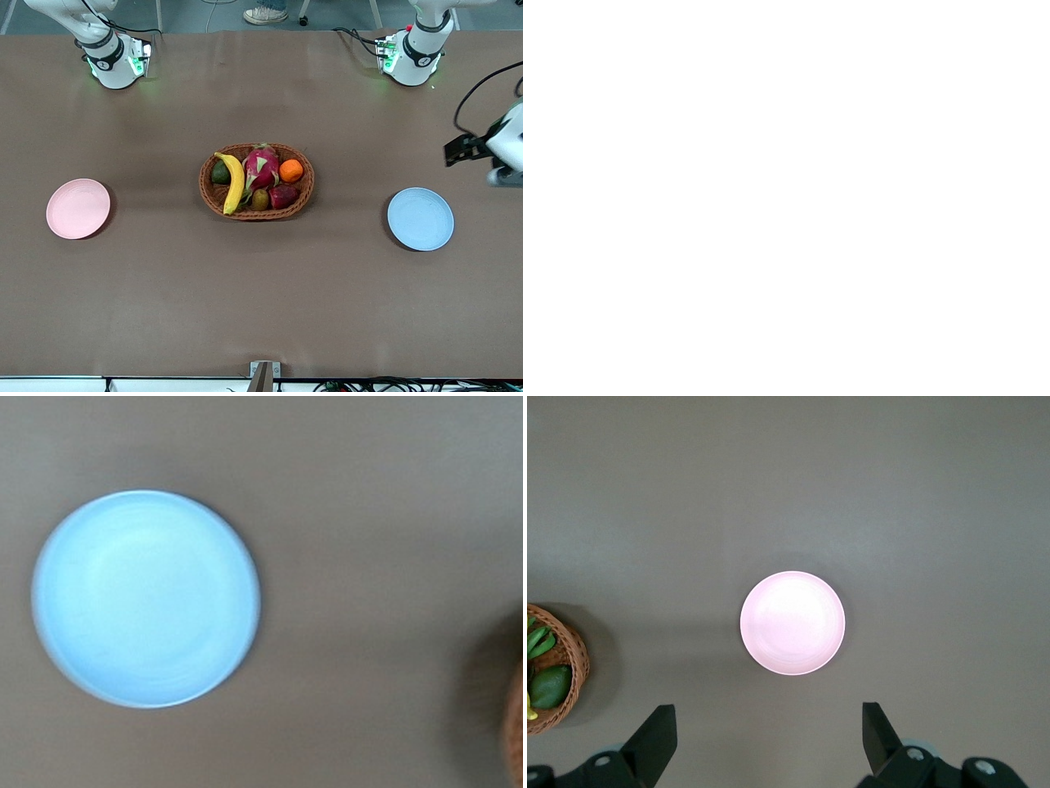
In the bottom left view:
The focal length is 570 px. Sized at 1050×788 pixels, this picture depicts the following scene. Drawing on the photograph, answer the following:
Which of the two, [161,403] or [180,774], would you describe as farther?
[180,774]

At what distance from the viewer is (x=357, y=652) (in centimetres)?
55.3

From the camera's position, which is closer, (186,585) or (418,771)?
(186,585)

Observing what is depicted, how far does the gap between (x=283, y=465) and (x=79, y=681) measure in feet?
0.893

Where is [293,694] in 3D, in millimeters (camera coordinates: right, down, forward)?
(31, 102, 556)

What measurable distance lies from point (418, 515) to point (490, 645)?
0.483ft

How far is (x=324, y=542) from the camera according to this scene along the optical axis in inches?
21.03

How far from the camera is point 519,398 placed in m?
0.526

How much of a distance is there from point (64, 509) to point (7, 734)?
232 millimetres

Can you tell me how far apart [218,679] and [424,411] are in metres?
0.300

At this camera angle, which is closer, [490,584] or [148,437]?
[148,437]

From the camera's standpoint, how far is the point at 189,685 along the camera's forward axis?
530 millimetres

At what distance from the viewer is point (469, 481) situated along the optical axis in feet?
1.752

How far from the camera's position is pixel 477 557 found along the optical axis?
1.790 ft

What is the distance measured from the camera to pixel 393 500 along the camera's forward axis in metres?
0.532

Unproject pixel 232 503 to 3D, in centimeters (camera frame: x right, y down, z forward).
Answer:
(-2.7, -7.9, 52.3)

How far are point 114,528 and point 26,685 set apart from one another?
0.179 m

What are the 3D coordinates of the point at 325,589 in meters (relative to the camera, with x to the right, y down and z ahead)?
(0.060, -0.001, 0.541)

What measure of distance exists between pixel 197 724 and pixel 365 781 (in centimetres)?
18.3

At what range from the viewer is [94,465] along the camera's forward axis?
1.670ft

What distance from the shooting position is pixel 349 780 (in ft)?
1.883
